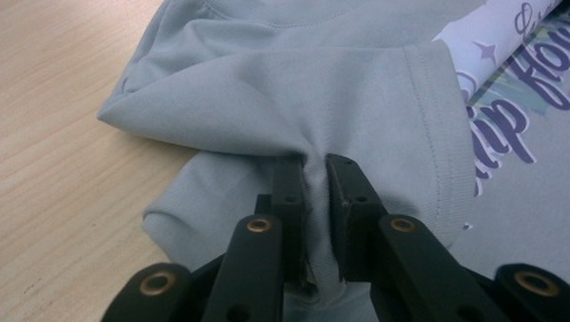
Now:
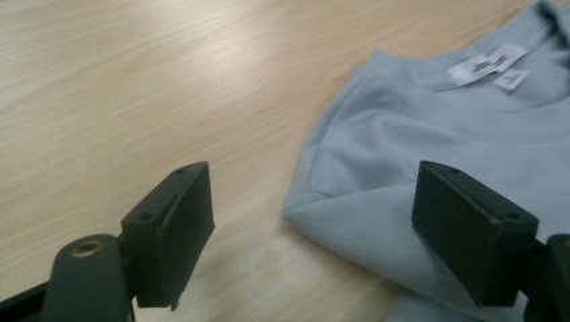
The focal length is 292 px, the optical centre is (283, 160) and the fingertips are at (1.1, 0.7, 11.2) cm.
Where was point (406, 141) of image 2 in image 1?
[224, 38]
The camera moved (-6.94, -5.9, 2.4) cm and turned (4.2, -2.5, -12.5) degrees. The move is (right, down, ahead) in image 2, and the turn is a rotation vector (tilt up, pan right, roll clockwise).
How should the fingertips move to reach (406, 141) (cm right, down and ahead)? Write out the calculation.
In image 1: (224, 38)
Lens distortion: small
Corrected for the turn = (224, 38) rotated by (-4.2, 2.5, 12.5) degrees = (263, 55)
Disparity in x = 263 − 406 = -143 px
Pixels from centre = 263 − 283 = -20 px
Depth = (focal length × move right − pixels from centre × move ahead) / disparity = (292 × (-6.94) − (-20) × 2.4) / (-143) = (-2026.48 − (-48)) / (-143) = -1978.48 / (-143) = 13.8 cm
Right of the camera = (x − centre x) × depth / focal length = (406 − 283) × 13.8 / 292 = 5.8 cm
Down from the camera = (y − centre y) × depth / focal length = (141 − 160) × 13.8 / 292 = -0.9 cm
Offset = (right, down, depth) − fingertips = (5.8, -0.9, 13.8) − (1.1, 0.7, 11.2) = (4.7, -1.6, 2.6) cm
Between the fingers? no
